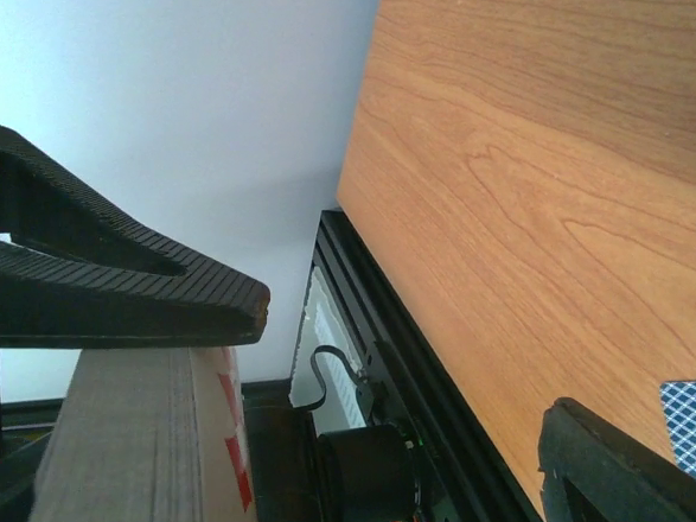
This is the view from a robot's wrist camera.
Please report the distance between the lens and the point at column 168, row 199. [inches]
19.1in from the camera.
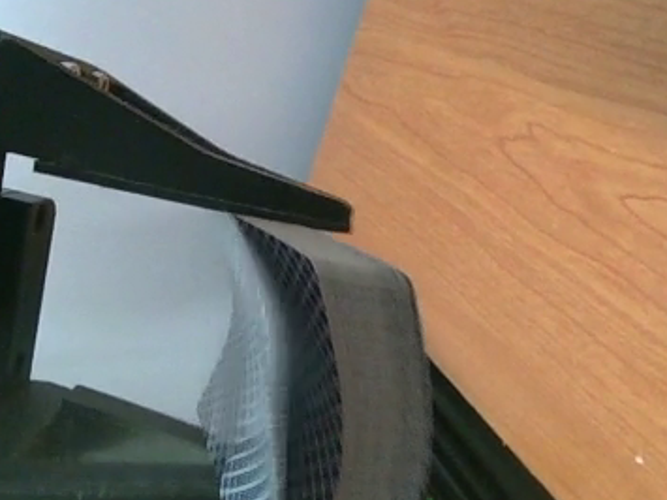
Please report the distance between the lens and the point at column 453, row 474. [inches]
15.0in from the camera.
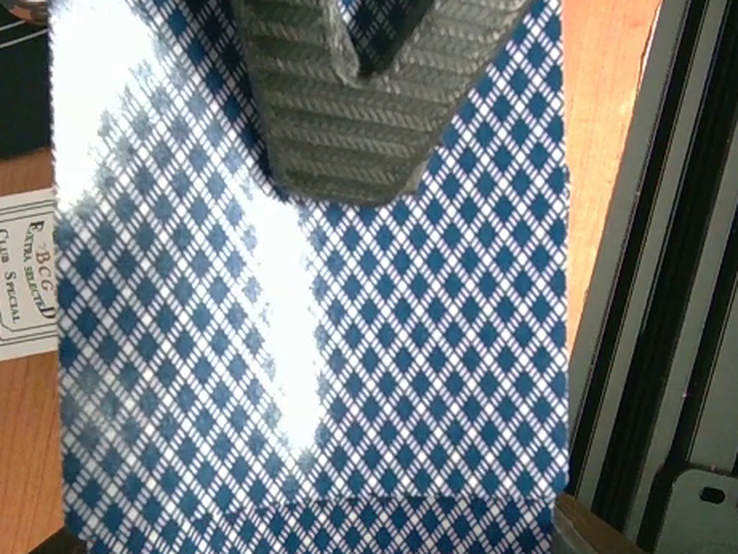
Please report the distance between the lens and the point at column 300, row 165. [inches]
2.8in from the camera.
